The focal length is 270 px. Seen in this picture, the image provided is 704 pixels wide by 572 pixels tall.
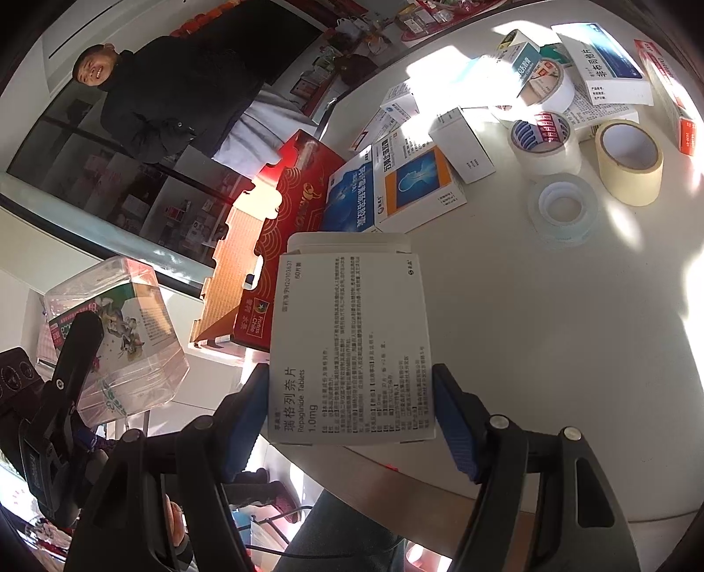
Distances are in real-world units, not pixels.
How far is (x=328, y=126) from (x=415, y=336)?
0.522 m

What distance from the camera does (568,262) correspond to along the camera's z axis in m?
0.109

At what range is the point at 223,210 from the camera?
142.5 cm

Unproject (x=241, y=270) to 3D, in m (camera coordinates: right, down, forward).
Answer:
(-0.175, -0.040, 0.413)

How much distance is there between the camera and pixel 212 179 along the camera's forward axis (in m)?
1.372

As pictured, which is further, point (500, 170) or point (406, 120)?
point (406, 120)

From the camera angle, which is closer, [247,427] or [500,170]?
[247,427]

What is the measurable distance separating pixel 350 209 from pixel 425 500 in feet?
0.775

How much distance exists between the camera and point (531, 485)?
0.086 metres

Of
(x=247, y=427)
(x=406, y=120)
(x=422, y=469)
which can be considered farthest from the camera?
(x=406, y=120)

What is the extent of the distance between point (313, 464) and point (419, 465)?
105mm

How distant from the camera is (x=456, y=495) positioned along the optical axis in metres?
0.110

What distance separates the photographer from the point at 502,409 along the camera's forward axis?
0.114 metres

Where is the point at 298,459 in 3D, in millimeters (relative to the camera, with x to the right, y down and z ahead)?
(-47, 150, 213)

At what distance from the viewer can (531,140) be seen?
0.145 metres

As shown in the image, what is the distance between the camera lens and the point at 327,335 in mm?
99

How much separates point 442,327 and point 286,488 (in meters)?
1.261
